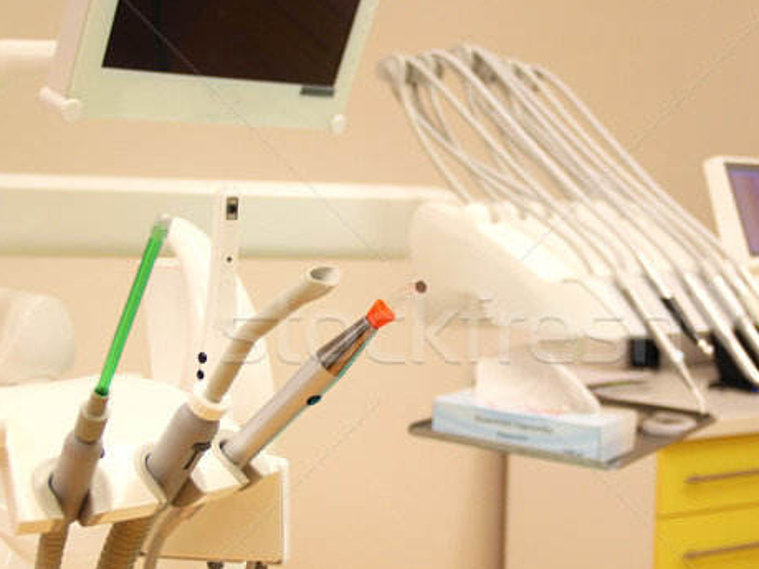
How long is the tissue box at <538, 427> from one end to the other? Answer: Maybe 0.8 ft.
Let me know the depth of the dental monitor at <748, 212>. Answer: That's 6.3 ft.
How do the white plastic housing at <526, 275> and the tissue box at <538, 427> compare, which is closer to the camera? Answer: The white plastic housing, it seems.
